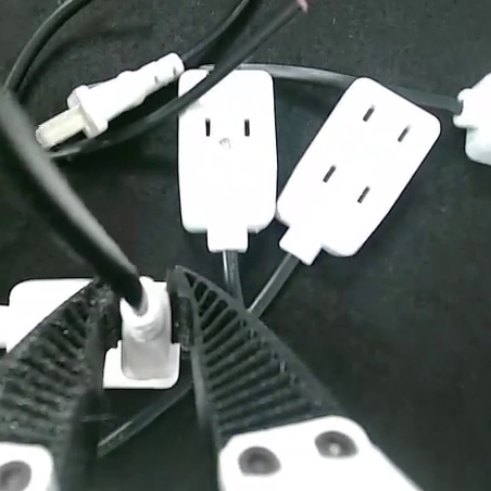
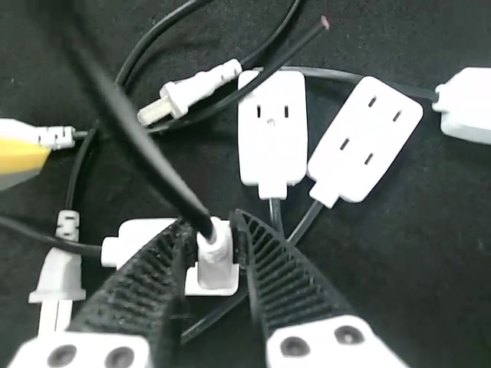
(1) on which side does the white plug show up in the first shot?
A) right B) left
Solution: A) right
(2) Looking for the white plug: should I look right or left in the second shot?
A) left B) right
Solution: B) right
